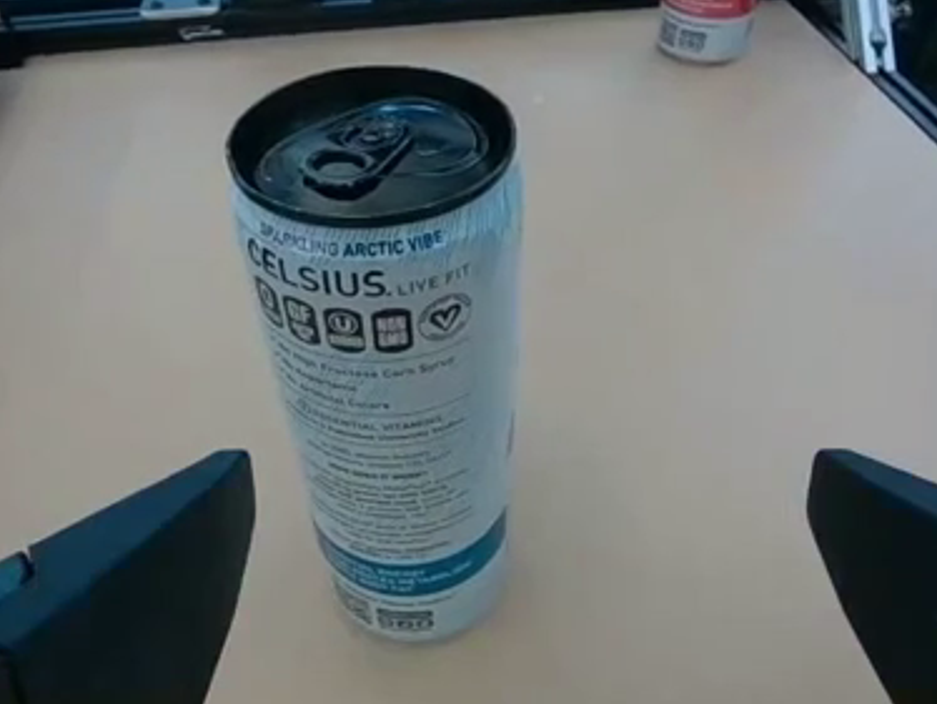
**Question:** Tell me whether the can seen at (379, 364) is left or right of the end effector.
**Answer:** I'd say left.

